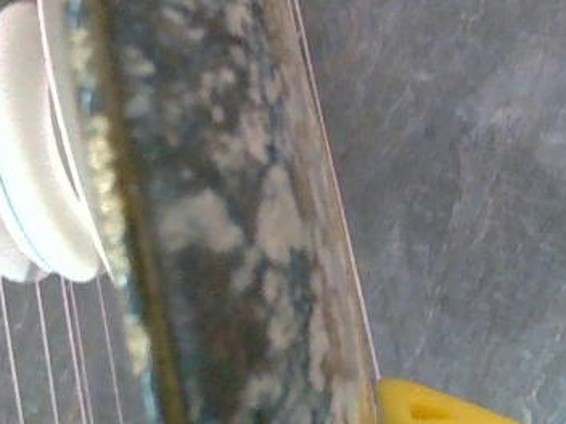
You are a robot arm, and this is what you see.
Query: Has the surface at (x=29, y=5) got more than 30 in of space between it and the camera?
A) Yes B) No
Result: B
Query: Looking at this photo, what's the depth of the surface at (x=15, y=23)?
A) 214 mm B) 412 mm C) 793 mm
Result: B
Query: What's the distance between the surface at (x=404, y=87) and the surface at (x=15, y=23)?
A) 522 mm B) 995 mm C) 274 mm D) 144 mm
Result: C
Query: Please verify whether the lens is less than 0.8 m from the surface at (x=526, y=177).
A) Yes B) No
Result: A
